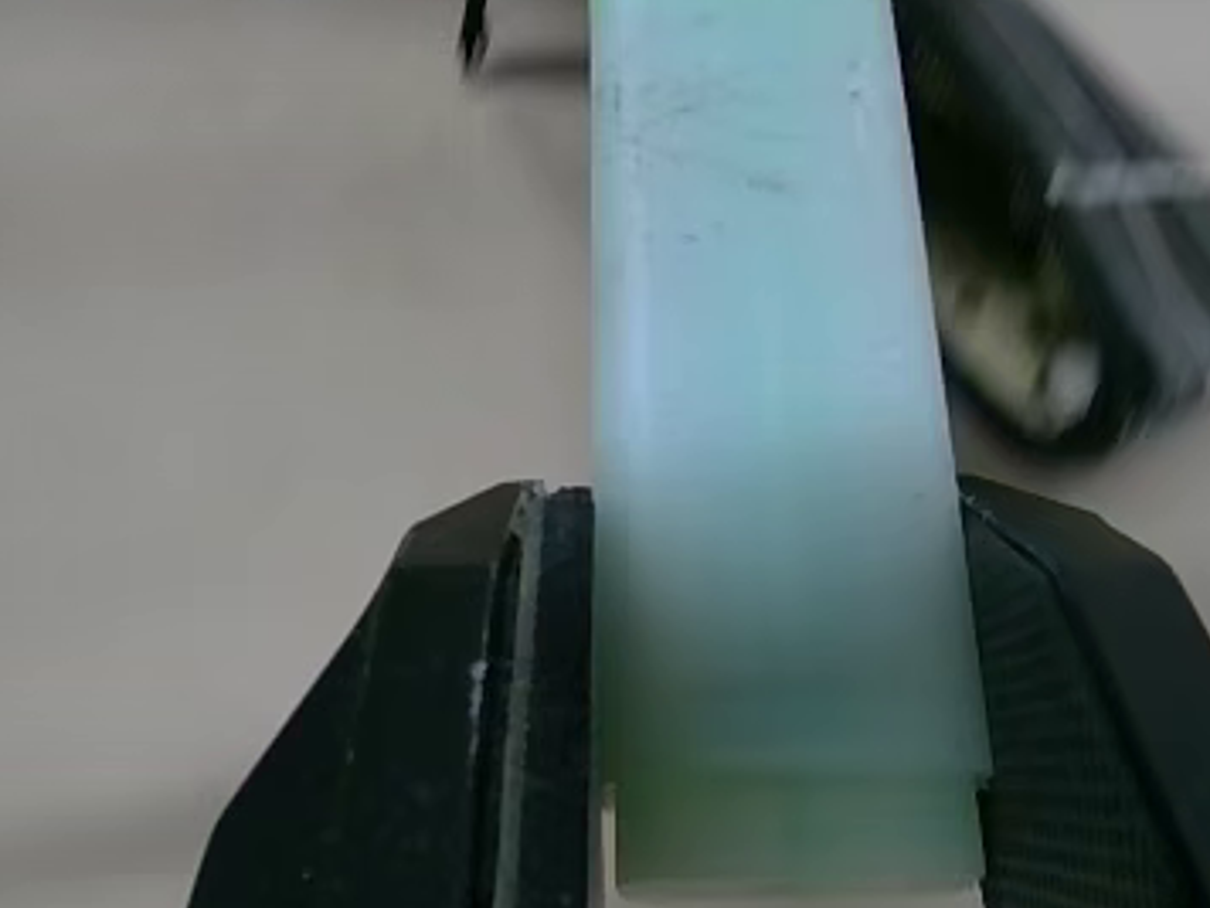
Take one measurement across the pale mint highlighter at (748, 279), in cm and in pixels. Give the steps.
Real size ≈ 2.3 cm
Edges: (597, 292), (923, 266)
Apparent size = √((923 - 597)² + (292 - 266)²) = 327 px
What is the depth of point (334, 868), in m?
0.061
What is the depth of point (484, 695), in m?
0.069
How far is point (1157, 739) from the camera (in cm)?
6.4
